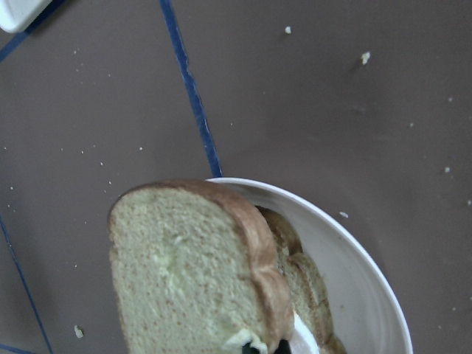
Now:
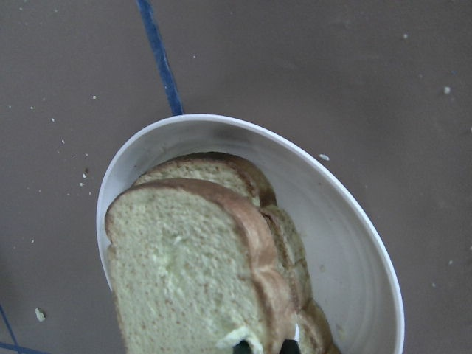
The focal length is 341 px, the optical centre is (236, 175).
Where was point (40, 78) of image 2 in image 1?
[92, 129]
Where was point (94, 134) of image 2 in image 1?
[139, 179]
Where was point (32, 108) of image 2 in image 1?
[82, 152]
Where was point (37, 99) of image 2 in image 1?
[87, 146]
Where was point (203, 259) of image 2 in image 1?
moved
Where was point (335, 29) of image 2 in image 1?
[353, 113]
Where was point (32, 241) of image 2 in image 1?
[75, 266]
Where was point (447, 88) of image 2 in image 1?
[447, 168]
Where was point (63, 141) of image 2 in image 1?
[110, 183]
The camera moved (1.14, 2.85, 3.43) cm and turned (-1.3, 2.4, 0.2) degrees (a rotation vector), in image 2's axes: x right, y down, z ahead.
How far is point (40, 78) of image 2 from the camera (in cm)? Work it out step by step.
Match in image 1: (92, 129)
Lens distortion: small
Corrected for the turn = (92, 129) rotated by (1.3, -2.4, -0.2) degrees = (74, 121)
Disparity in y = 121 - 78 = 43 px
Pixels from centre = 121 - 175 = -54 px
Depth = (focal length * move down - pixels from centre * move ahead) / disparity = (341 * 2.85 - (-54) * 3.43) / 43 = (971.85 - (-185.22)) / 43 = 1157.07 / 43 = 26.9 cm
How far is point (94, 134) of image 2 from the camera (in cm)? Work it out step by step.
Match in image 1: (139, 179)
Lens distortion: small
Corrected for the turn = (139, 179) rotated by (1.3, -2.4, -0.2) degrees = (123, 172)
Disparity in y = 172 - 134 = 38 px
Pixels from centre = 172 - 175 = -3 px
Depth = (focal length * move down - pixels from centre * move ahead) / disparity = (341 * 2.85 - (-3) * 3.43) / 38 = (971.85 - (-10.29)) / 38 = 982.14 / 38 = 25.8 cm
